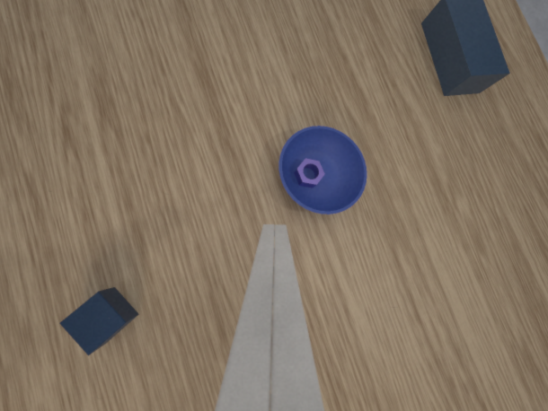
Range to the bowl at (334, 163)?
11.4 inches
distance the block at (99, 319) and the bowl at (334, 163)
10.0 inches
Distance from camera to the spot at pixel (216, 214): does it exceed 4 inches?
Yes
